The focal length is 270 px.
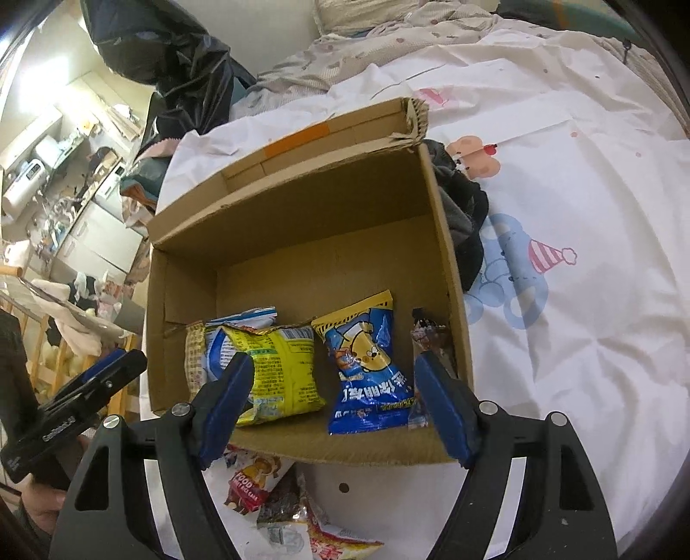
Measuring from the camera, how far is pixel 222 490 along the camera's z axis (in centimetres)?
22.2

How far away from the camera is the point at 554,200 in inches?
7.62

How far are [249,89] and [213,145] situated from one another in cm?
50.1

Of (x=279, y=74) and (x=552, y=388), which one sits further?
(x=279, y=74)

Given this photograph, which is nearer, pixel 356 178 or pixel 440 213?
pixel 440 213

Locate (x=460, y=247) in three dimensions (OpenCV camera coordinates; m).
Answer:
(0.109, -0.034, 0.211)

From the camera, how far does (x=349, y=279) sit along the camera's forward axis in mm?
250

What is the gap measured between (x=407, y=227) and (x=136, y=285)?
2.424 m

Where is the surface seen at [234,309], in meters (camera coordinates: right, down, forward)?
(-0.121, 0.028, 0.305)

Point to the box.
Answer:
[448, 267]

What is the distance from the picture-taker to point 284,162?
337 mm

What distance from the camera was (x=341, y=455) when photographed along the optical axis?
13.3cm

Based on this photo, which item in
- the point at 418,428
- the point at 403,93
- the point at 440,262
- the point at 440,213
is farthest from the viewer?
the point at 403,93

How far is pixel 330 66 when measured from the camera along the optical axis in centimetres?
63.8

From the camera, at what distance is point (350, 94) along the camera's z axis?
557 mm

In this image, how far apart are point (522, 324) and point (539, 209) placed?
0.124 metres

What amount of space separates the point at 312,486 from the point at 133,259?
2.804m

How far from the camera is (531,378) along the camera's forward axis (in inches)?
6.19

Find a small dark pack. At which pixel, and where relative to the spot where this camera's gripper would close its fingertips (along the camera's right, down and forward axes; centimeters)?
(426,334), offset (7.0, 0.0, 6.5)
